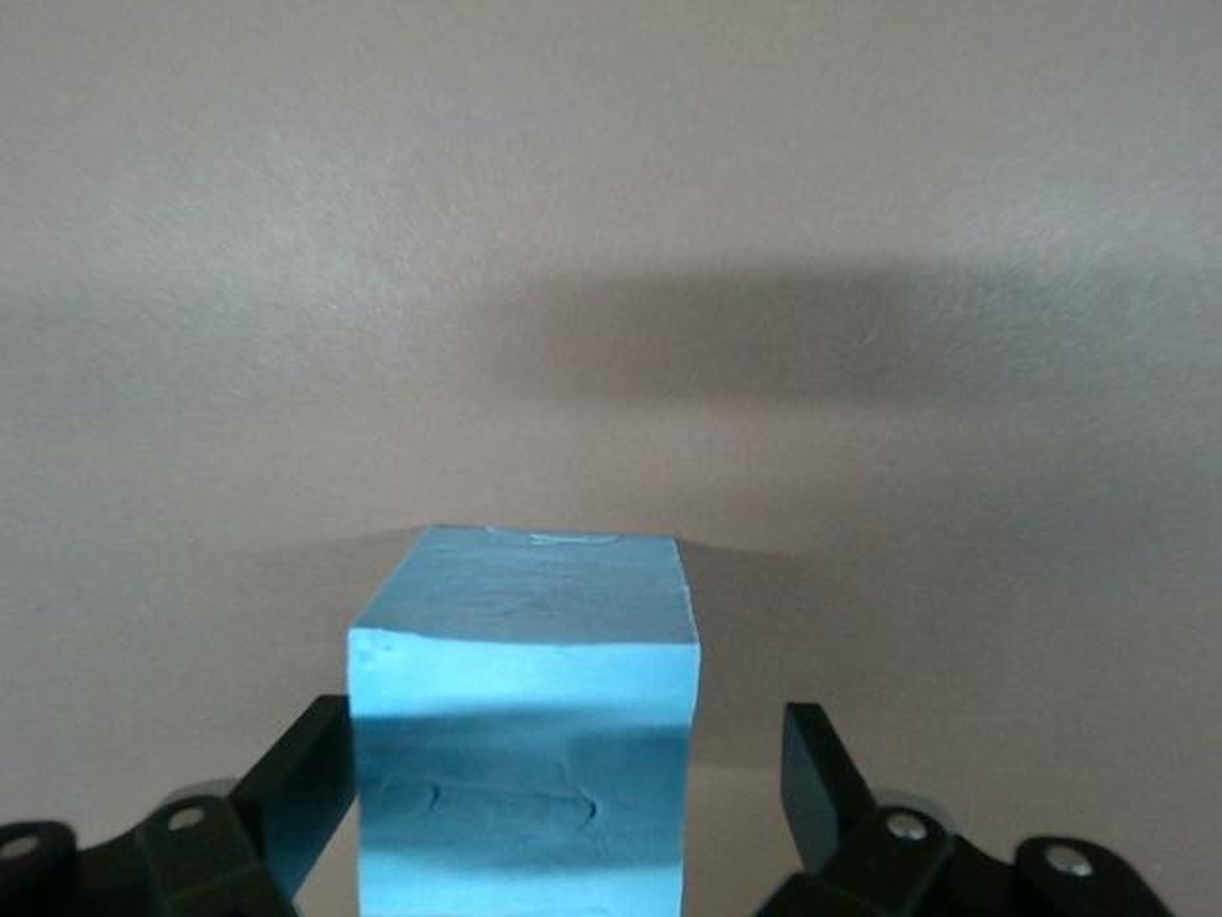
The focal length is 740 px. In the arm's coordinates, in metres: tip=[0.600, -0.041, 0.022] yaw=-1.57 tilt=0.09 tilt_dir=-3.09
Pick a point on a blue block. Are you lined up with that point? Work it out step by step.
Blue block: at (524, 663)
Going straight down, the gripper lands at: (570, 746)
Offset right in the picture ≈ -0.004 m
Offset up in the picture ≈ 0.037 m
Picture right, in the arm's axes = (cos(yaw), sin(yaw)) = (cos(-1.57), sin(-1.57)) = (0.001, -1.000)
Picture up, in the arm's axes = (-sin(yaw), cos(yaw)) = (1.000, 0.001)
Move = offset right × picture right + offset up × picture up = -0.004 × (0.001, -1.000) + 0.037 × (1.000, 0.001) = (0.037, 0.004) m
Target = tip + move = (0.600, -0.041) + (0.037, 0.004) = (0.637, -0.037) m
Distance to move = √(0.037² + 0.004²) = 0.037 m
Lined up (within 0.02 m)? 0.037 ≥ 0.02, so no
